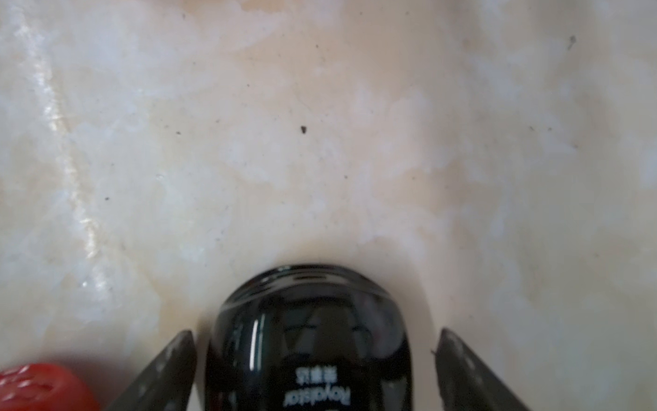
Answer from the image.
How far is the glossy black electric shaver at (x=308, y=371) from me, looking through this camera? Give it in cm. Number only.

8.0

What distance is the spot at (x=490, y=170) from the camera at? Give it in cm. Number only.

11.5

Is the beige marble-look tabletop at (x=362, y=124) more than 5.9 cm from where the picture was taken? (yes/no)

Yes

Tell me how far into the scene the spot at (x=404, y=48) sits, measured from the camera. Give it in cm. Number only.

10.6

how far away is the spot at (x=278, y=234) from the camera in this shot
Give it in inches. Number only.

4.1

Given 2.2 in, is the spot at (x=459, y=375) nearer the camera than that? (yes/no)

No

